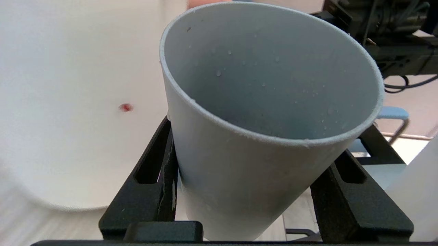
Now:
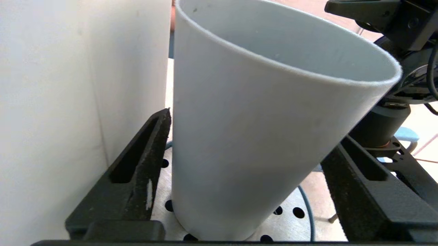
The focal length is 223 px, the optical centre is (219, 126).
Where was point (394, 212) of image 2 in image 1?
on the gripper
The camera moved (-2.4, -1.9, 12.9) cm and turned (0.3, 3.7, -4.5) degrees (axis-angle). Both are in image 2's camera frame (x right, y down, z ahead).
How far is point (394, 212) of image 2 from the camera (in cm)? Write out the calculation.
Same point in image 1: it moves with the camera, so can't triangulate
Estimated depth ≈ 6.7 cm
